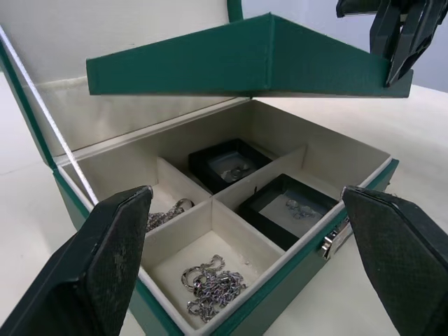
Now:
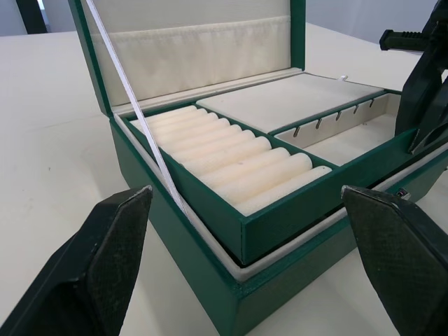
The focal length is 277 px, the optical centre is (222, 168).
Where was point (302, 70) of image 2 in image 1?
[250, 98]
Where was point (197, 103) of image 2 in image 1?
[146, 143]
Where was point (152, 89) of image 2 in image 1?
[99, 134]
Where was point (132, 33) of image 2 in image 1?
[71, 81]
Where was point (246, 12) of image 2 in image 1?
hidden
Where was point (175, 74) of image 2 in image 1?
[122, 116]
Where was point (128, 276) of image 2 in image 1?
on the gripper
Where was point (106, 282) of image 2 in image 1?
on the gripper
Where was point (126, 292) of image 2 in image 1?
on the gripper
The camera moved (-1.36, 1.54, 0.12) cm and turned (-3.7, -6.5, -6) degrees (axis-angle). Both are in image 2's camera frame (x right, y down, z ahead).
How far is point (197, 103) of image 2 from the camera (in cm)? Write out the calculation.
Same point in image 1: (146, 143)
Lens distortion: small
Corrected for the turn = (146, 143) rotated by (3.7, 6.5, 6) degrees = (182, 120)
Parallax in y = 120 − 103 = 17 px
Pixels from centre = 120 − 168 = -48 px
Depth = (focal length × move down − pixels from centre × move ahead) / parallax = (277 × 1.54 − (-48) × 0.12) / 17 = (426.58 − (-5.76)) / 17 = 432.34 / 17 = 25.4 cm
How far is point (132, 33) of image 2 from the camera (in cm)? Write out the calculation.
Same point in image 1: (71, 81)
Lens distortion: small
Corrected for the turn = (71, 81) rotated by (3.7, 6.5, 6) degrees = (117, 53)
Parallax in y = 53 − 33 = 20 px
Pixels from centre = 53 − 168 = -115 px
Depth = (focal length × move down − pixels from centre × move ahead) / parallax = (277 × 1.54 − (-115) × 0.12) / 20 = (426.58 − (-13.8)) / 20 = 440.38 / 20 = 22.0 cm
